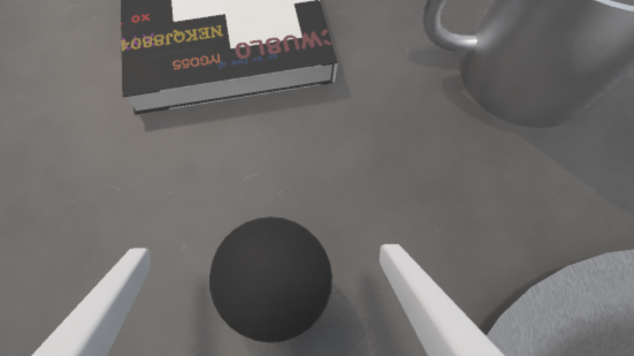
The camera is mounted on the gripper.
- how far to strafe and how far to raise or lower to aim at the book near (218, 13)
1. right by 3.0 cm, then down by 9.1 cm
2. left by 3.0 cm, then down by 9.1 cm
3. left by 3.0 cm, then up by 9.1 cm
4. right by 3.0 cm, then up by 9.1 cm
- 3
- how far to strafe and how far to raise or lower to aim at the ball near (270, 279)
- right by 0.2 cm, then down by 1.8 cm
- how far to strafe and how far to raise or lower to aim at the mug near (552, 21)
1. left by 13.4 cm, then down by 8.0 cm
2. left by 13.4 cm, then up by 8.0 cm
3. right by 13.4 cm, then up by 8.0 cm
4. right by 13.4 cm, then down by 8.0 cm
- 3
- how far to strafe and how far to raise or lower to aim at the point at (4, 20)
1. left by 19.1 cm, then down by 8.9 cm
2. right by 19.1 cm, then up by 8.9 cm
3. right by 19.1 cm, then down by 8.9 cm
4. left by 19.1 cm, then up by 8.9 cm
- 4
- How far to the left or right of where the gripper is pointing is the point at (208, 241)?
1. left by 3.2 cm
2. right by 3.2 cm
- 1
